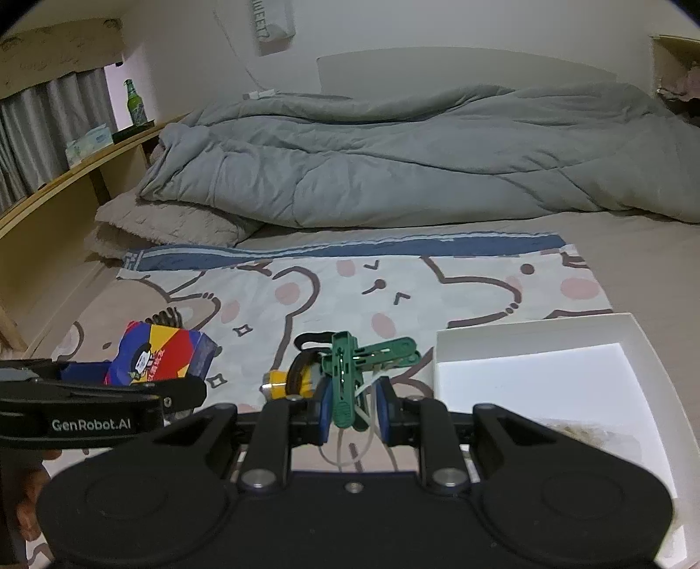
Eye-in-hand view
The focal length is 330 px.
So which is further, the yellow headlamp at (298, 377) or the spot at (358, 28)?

spot at (358, 28)

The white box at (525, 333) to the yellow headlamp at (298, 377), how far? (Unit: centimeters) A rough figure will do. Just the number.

27

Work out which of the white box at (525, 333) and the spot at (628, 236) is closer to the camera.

white box at (525, 333)

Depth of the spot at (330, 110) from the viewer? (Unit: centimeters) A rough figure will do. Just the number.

82

